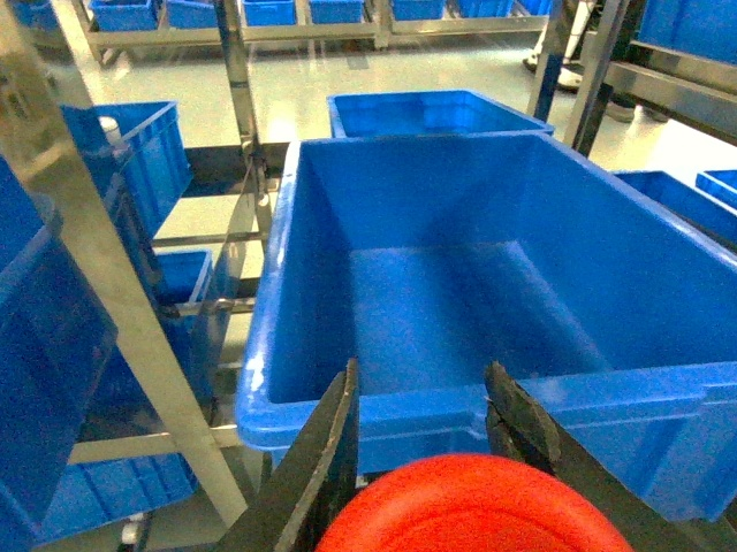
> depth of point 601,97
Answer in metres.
0.981 metres
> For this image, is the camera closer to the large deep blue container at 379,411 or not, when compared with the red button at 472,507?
no
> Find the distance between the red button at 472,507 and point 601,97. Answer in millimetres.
1116 millimetres
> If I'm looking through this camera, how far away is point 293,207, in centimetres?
44.5 centimetres
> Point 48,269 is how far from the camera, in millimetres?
389 millimetres
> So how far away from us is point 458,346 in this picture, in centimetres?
54.4 centimetres
